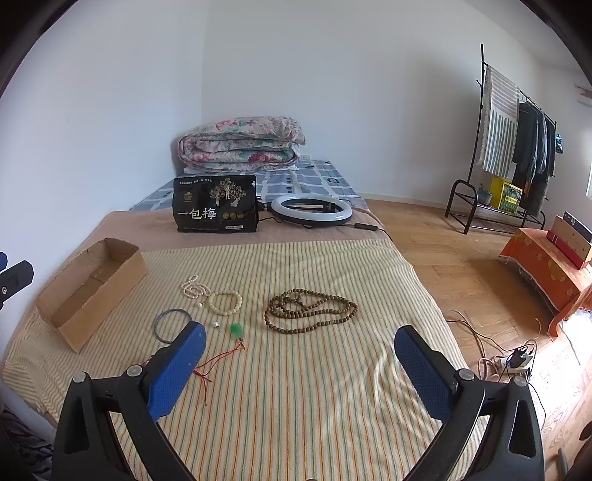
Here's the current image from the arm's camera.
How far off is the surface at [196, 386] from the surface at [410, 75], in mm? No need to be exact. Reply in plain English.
About 2188 mm apart.
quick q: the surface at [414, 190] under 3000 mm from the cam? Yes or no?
Yes.
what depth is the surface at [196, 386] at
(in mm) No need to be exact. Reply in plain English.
That's 242 mm.
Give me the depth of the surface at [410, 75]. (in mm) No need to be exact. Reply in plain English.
Depth: 1241 mm.
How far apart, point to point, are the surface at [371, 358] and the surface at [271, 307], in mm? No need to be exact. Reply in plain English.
They're about 176 mm apart.
